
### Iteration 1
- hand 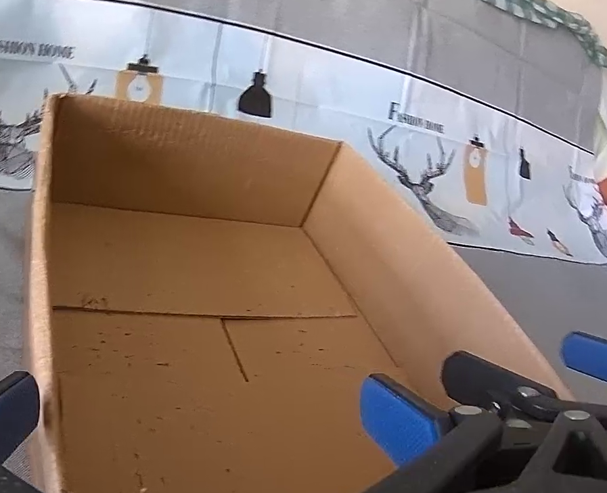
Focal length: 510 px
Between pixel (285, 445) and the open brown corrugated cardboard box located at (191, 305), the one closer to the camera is pixel (285, 445).

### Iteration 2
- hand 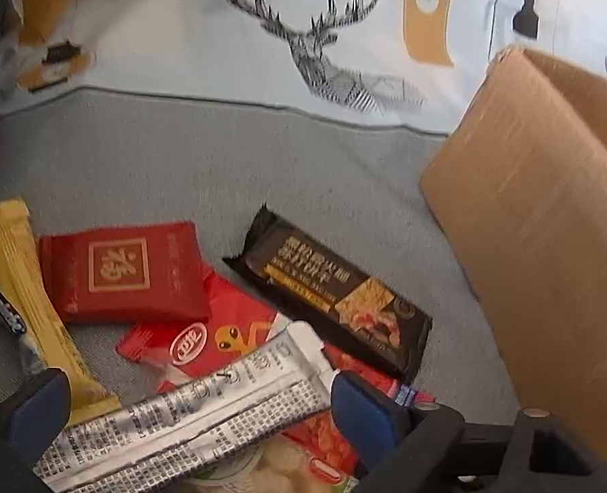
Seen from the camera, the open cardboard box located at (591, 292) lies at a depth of 9 in.
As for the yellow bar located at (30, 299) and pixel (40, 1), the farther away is pixel (40, 1).
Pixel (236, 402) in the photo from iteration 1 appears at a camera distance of 12 in.
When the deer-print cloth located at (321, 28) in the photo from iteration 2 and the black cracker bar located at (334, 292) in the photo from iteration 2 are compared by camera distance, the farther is the deer-print cloth.
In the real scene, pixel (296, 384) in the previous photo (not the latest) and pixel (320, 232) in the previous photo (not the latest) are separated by 8 in, point to point.
